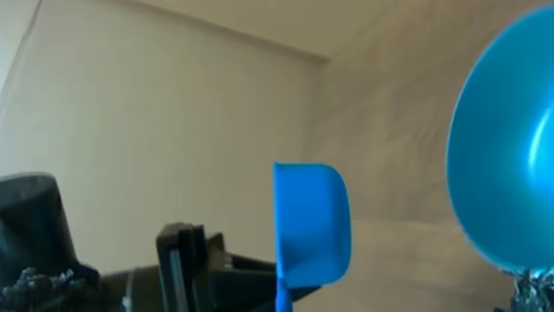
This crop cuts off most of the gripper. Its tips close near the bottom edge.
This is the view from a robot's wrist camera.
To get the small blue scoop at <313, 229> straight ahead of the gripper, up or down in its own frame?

Down.

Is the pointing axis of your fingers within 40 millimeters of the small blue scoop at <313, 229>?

Nope.

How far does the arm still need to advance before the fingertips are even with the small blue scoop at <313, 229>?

161 millimeters.

